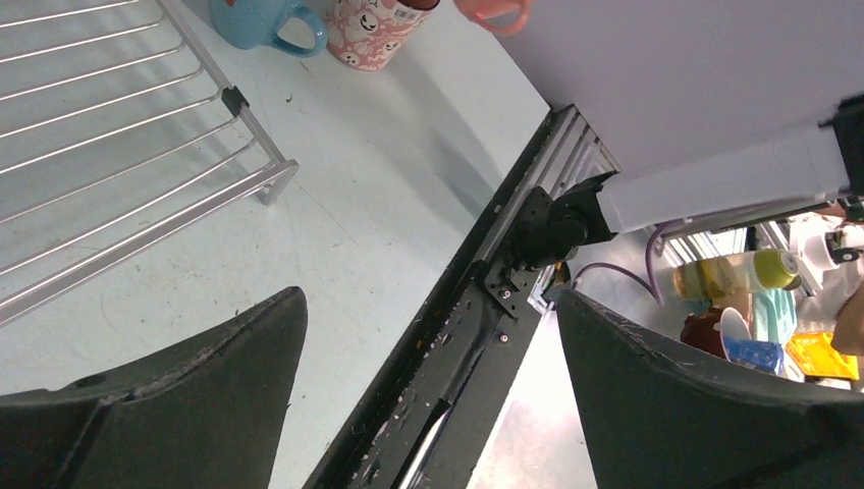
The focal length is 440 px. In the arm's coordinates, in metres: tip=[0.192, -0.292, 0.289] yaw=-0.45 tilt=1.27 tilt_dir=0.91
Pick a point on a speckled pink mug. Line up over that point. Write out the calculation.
Speckled pink mug: at (370, 24)
Spot straight below the gripper: (246, 354)
Offset right in the image ≈ 0.061 m
Offset up in the image ≈ 0.325 m
Image right, in the arm's axes = (cos(yaw), sin(yaw)) = (cos(-0.45), sin(-0.45)) = (0.900, -0.435)
Image up, in the arm's axes = (-sin(yaw), cos(yaw)) = (0.435, 0.900)
Move = offset right × image right + offset up × image up = 0.061 × (0.900, -0.435) + 0.325 × (0.435, 0.900) = (0.196, 0.266) m
Goal = tip + move = (0.192, -0.292) + (0.196, 0.266) = (0.388, -0.026) m
Length of the move = √(0.196² + 0.266²) = 0.330 m
Lined up before moving (within 0.02 m)? 0.330 ≥ 0.02, so no
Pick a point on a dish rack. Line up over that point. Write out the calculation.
Dish rack: at (136, 143)
Spot straight below the gripper: (246, 354)
Offset right in the image ≈ -0.111 m
Offset up in the image ≈ 0.167 m
Image right, in the arm's axes = (cos(yaw), sin(yaw)) = (cos(-0.45), sin(-0.45)) = (0.900, -0.435)
Image up, in the arm's axes = (-sin(yaw), cos(yaw)) = (0.435, 0.900)
Move = offset right × image right + offset up × image up = -0.111 × (0.900, -0.435) + 0.167 × (0.435, 0.900) = (-0.027, 0.199) m
Goal = tip + move = (0.192, -0.292) + (-0.027, 0.199) = (0.165, -0.093) m
Length of the move = √((-0.027)² + 0.199²) = 0.201 m
Lined up before moving (within 0.02 m)? 0.201 ≥ 0.02, so no
